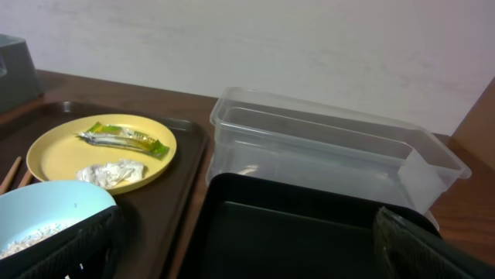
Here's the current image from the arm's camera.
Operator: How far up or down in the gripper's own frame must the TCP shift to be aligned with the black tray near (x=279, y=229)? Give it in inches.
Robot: The gripper should go 6.1 inches down.
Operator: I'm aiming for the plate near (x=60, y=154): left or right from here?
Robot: Left!
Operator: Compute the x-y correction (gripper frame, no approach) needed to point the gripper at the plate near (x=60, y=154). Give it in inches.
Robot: You'd move 10.0 inches left and 3.6 inches down.
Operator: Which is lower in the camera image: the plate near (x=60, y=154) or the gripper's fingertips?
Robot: The gripper's fingertips are lower in the camera image.
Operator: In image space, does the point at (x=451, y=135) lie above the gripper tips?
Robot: Yes.
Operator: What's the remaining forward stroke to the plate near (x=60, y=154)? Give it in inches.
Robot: About 8.9 inches, forward only.
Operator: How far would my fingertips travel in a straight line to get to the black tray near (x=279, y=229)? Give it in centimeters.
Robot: About 22.4 centimeters.
